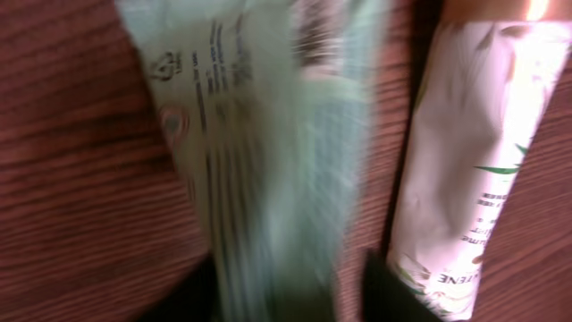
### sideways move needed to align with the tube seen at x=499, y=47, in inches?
Right: 3.1 inches

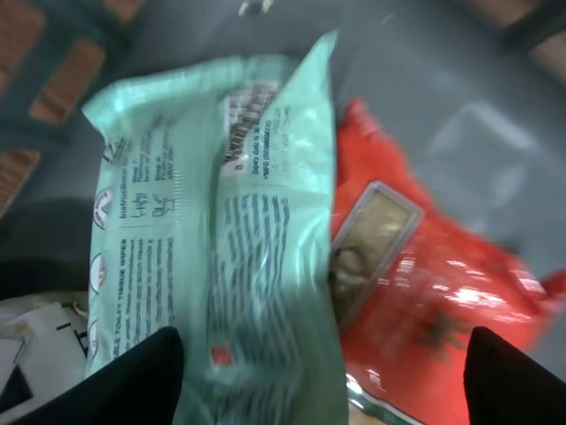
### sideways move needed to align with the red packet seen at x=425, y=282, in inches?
Right: 1.2 inches

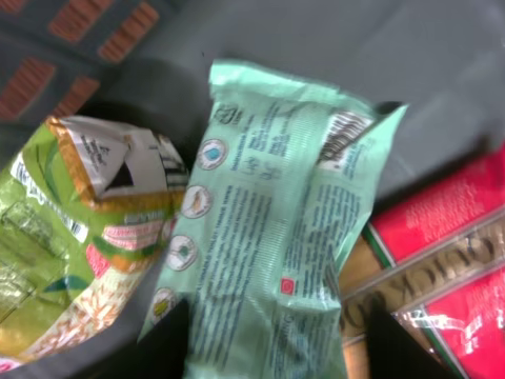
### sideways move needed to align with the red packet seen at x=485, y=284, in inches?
Right: 3.1 inches

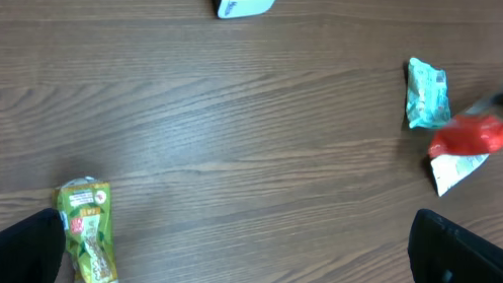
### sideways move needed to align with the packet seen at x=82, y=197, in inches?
Left: 6.3 inches

